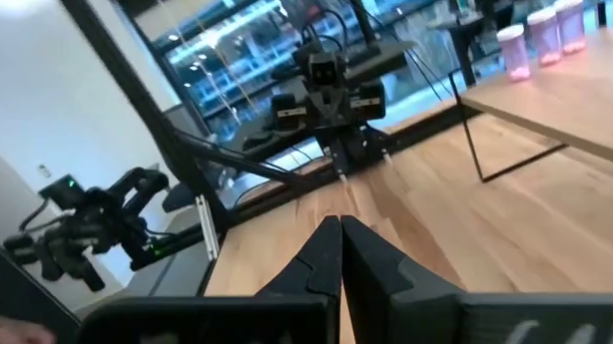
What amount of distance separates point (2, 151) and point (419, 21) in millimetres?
3757

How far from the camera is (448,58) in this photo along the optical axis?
136.08 inches

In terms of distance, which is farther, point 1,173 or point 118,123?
point 118,123

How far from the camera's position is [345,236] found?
0.087 meters

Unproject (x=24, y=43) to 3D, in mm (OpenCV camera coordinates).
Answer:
(-2201, -1005, 2554)

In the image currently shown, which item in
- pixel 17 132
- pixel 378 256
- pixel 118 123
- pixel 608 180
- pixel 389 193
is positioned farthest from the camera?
pixel 118 123

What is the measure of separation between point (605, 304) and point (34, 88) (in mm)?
3363

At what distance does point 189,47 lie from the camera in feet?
11.287

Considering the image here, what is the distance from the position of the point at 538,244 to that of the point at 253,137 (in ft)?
2.948

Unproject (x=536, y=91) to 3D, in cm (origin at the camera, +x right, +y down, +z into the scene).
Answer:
(25.0, -8.8, 34.4)

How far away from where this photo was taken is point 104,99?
3018mm

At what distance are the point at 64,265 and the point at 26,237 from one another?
91 mm

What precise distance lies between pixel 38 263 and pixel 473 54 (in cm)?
368.1

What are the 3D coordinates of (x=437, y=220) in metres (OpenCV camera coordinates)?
(0.190, 0.071, 0.464)

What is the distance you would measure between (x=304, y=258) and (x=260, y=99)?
375.6 cm

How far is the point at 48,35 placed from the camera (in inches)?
106.97

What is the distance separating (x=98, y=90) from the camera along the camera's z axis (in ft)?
9.799

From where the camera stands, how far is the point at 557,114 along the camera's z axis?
0.288 m

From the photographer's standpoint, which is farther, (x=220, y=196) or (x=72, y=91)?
(x=72, y=91)

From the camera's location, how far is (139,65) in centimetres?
323.9

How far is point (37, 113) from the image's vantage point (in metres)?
2.513

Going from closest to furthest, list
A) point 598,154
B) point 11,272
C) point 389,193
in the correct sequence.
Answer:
point 598,154, point 389,193, point 11,272

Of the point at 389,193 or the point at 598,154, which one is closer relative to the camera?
the point at 598,154
